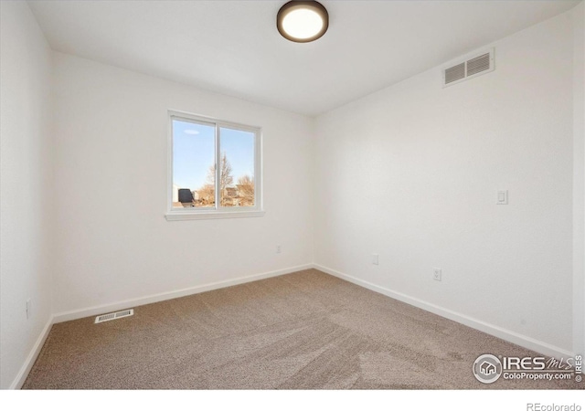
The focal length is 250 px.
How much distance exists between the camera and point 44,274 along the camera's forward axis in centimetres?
219

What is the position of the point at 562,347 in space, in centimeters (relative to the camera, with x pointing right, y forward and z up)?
(199, 186, -105)

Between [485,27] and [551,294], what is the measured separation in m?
2.16

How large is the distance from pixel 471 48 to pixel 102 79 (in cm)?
360

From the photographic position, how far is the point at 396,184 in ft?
9.91

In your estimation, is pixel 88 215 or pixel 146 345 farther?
pixel 88 215

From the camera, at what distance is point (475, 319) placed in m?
2.33

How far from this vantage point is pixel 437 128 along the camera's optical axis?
262 centimetres

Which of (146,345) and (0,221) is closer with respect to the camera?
(0,221)

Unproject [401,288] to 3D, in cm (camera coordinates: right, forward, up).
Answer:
(128, 296, -97)

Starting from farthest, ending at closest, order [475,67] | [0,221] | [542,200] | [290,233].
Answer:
[290,233], [475,67], [542,200], [0,221]

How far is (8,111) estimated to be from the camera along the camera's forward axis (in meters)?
1.58

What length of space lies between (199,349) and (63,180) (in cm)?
205

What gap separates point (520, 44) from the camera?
2.07 metres

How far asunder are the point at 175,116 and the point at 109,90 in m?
0.67

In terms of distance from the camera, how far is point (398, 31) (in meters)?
2.11

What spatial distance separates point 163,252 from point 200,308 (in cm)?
78

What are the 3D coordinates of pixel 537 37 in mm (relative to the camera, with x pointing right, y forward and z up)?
(1928, 1995, 1322)

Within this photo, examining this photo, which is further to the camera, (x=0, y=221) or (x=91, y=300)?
(x=91, y=300)

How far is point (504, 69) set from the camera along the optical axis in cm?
216

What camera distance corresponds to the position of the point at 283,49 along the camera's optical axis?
236 centimetres

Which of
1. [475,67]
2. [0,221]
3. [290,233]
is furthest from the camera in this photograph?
[290,233]

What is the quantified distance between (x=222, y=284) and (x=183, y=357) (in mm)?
1451
